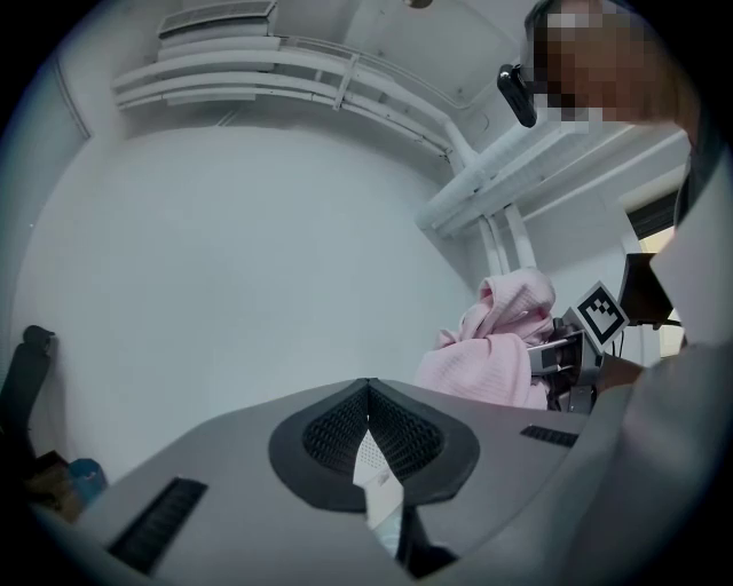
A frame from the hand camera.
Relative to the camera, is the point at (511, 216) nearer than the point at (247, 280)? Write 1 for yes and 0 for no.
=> 0
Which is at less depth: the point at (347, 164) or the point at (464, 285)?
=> the point at (347, 164)
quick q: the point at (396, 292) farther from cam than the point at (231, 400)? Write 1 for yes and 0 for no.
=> 1
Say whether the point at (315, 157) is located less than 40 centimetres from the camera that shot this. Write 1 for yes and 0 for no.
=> 0
